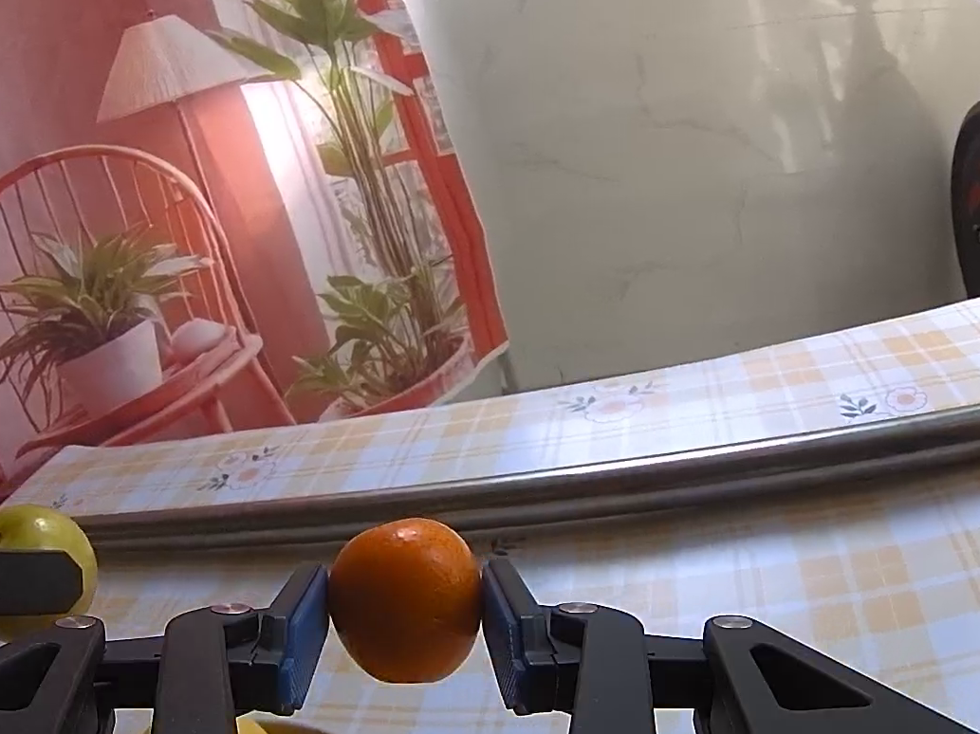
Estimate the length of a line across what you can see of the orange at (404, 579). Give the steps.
Actual span ≈ 3.4 cm
Opposite edges: (404, 519), (404, 684)
Apparent span = 684 - 519 = 165 px
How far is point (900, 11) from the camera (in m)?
0.95
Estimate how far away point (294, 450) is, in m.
0.54
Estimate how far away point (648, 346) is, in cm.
143.6
